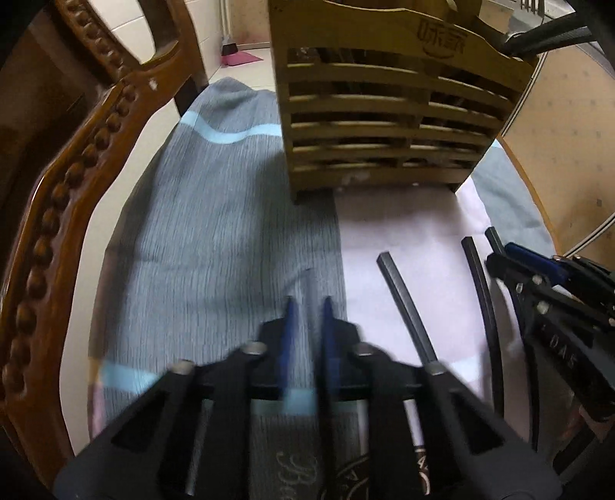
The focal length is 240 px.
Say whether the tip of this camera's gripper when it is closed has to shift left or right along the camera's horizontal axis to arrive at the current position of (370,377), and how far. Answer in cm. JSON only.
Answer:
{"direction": "right", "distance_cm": 2.1}

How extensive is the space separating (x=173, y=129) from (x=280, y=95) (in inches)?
5.24

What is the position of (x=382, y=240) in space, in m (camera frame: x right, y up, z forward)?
(0.047, 0.002, 0.144)

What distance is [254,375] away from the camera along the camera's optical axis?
2.72 inches

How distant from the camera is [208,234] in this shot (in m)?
0.145

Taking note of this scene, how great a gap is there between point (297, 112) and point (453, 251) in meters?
0.131

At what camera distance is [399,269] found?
0.445 ft

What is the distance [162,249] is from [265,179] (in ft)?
0.292

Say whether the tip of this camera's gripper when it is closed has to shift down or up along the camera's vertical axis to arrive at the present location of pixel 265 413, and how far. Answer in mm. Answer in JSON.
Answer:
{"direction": "down", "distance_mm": 54}

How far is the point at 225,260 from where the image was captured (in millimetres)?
138

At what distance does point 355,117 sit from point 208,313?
0.432ft

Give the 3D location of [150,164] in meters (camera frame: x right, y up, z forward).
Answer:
(-0.124, 0.062, 0.148)

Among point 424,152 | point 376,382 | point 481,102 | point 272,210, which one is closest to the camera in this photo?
point 376,382

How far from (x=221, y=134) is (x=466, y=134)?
7.80 inches

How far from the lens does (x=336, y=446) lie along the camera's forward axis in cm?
9.0

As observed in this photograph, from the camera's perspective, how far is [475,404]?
4.5 cm

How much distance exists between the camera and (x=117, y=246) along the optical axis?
4.82 inches

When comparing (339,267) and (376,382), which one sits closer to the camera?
(376,382)

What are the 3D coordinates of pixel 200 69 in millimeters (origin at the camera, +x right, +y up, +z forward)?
(-105, 170, 166)

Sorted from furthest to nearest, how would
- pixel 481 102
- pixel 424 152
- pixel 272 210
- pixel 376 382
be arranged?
pixel 272 210, pixel 424 152, pixel 481 102, pixel 376 382

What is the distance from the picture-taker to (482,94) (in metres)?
0.081

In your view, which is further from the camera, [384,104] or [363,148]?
[363,148]

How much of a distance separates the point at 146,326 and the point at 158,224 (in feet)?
0.236

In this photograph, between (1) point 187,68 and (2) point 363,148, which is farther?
(1) point 187,68

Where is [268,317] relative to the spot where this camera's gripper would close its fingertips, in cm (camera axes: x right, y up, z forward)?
(-2.1, -0.5, -0.7)

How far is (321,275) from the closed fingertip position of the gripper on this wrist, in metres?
0.019

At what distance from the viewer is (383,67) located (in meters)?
0.075
